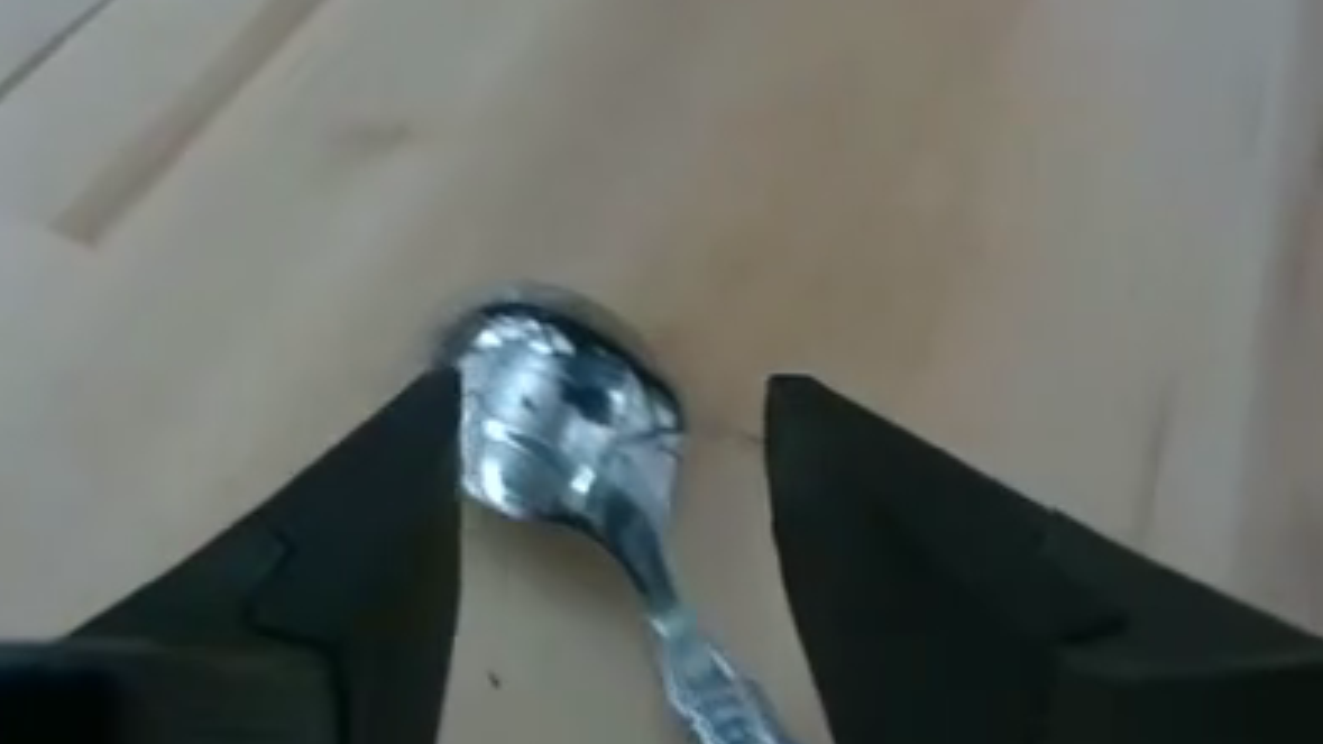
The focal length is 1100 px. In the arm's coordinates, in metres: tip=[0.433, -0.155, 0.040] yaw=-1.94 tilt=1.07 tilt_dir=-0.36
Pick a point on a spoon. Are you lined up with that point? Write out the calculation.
Spoon: at (577, 452)
Spot straight below the gripper: (596, 604)
Error right in the image ≈ -0.002 m
Error up in the image ≈ 0.019 m
Image right, in the arm's axes = (cos(yaw), sin(yaw)) = (cos(-1.94), sin(-1.94)) = (-0.361, -0.933)
Image up, in the arm's axes = (-sin(yaw), cos(yaw)) = (0.933, -0.361)
Move = error right × image right + error up × image up = -0.002 × (-0.361, -0.933) + 0.019 × (0.933, -0.361) = (0.018, -0.005) m
Target = tip + move = (0.433, -0.155) + (0.018, -0.005) = (0.451, -0.160) m
Distance to move = √(0.018² + (-0.005)²) = 0.019 m
Lined up (within 0.02 m)? 0.019 < 0.02, so yes
